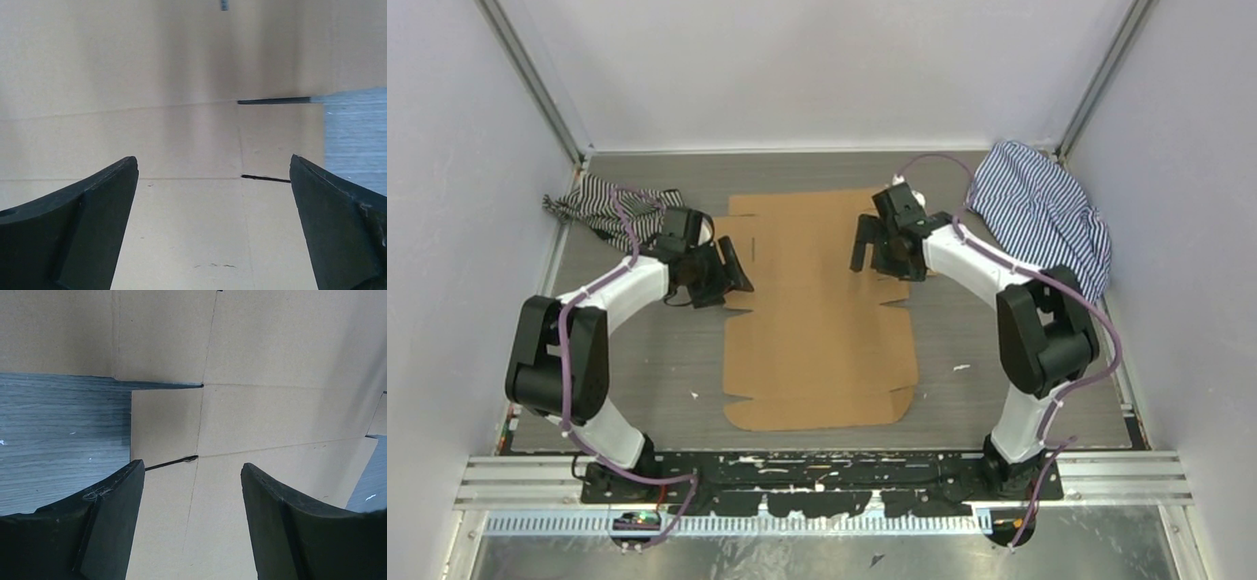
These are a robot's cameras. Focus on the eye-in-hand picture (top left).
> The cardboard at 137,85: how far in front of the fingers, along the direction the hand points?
7.7 centimeters.
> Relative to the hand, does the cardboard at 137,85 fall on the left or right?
Left.
